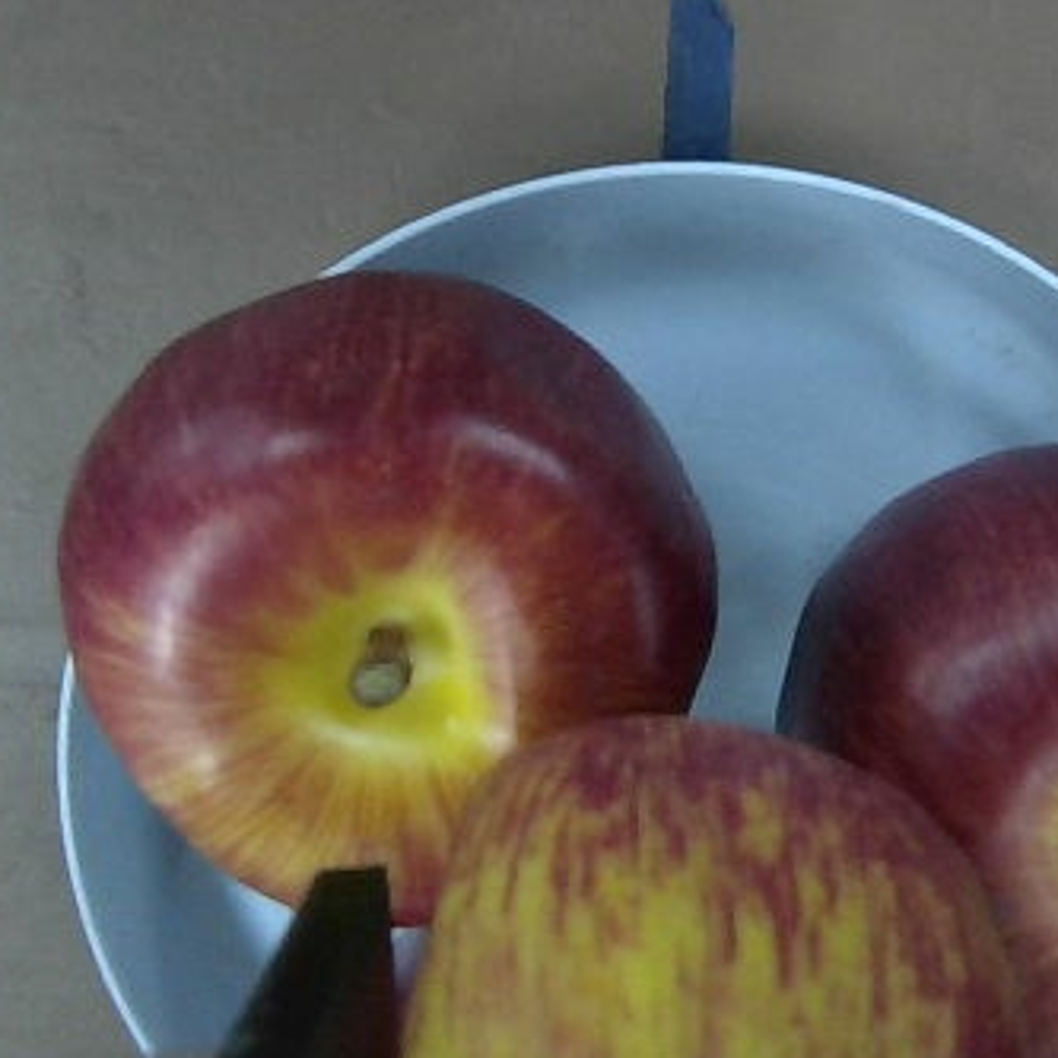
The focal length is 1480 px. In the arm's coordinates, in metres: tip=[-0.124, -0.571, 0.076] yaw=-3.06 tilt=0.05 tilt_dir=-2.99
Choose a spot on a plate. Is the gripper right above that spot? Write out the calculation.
Plate: pixel (830, 344)
Where the gripper would land: (738, 712)
Error right in the image ≈ 0.015 m
Error up in the image ≈ 0.057 m
Image right, in the arm's axes = (cos(yaw), sin(yaw)) = (cos(-3.06), sin(-3.06)) = (-0.997, -0.082)
Image up, in the arm's axes = (-sin(yaw), cos(yaw)) = (0.082, -0.997)
Move = error right × image right + error up × image up = 0.015 × (-0.997, -0.082) + 0.057 × (0.082, -0.997) = (-0.010, -0.058) m
New position = tip + move = (-0.124, -0.571) + (-0.010, -0.058) = (-0.134, -0.629) m
Distance to move = √((-0.010)² + (-0.058)²) = 0.059 m
Lined up (within 0.02 m)? 0.059 ≥ 0.02, so no
